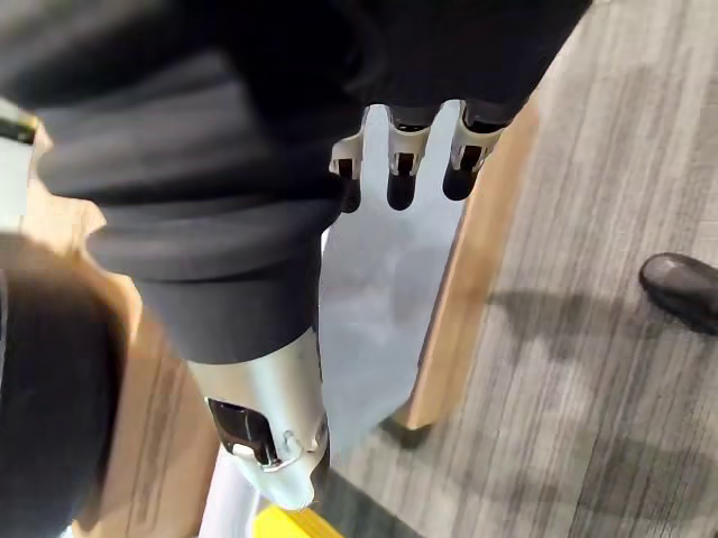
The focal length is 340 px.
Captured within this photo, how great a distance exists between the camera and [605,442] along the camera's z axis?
49.0 centimetres

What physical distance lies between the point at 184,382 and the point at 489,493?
0.595 meters

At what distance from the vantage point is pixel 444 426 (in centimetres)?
62.3

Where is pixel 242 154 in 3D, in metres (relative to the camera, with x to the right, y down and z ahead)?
(-0.014, -0.017, 0.044)

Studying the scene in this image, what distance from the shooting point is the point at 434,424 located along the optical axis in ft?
2.084

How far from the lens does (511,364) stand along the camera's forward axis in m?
0.568

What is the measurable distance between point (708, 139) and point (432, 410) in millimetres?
562

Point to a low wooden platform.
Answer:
(477, 235)

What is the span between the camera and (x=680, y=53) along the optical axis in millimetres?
469

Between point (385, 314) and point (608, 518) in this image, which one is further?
point (608, 518)

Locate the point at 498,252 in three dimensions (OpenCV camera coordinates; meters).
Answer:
(0.255, -0.049, 0.588)

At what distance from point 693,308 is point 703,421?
0.149 m

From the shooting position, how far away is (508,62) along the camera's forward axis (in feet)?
0.223

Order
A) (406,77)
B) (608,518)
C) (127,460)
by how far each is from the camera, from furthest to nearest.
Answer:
(608,518), (127,460), (406,77)

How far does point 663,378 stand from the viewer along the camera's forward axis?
458 mm

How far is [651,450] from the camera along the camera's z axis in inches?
18.10

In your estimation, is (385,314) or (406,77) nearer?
(406,77)

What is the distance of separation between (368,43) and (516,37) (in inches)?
1.23
